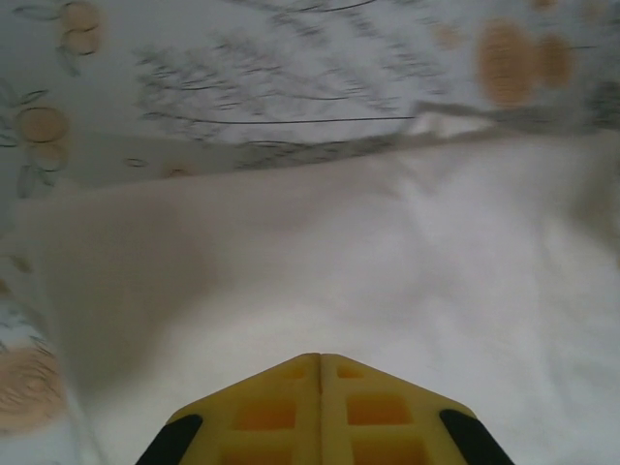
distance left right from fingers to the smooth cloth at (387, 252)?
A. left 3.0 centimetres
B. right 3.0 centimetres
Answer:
B
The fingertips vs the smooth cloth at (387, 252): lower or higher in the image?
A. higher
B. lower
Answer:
B
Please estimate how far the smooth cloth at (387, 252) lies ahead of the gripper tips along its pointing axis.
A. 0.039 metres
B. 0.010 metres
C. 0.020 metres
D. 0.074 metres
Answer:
D
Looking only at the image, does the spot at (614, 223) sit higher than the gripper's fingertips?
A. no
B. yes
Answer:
B
